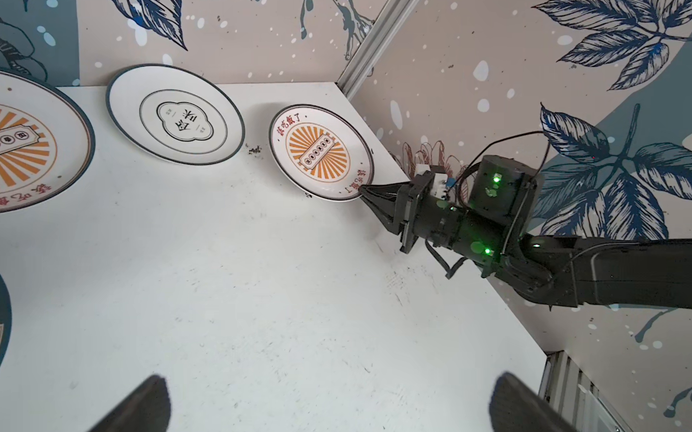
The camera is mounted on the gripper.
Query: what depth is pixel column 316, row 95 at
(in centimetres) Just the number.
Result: 71.6
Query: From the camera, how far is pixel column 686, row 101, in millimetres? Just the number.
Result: 503
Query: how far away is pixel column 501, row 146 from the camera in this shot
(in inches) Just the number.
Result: 26.5
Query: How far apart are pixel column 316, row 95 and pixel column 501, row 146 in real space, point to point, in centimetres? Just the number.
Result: 39.1
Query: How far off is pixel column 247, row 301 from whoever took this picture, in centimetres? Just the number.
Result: 38.8
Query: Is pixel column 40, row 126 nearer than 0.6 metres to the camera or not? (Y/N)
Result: Y
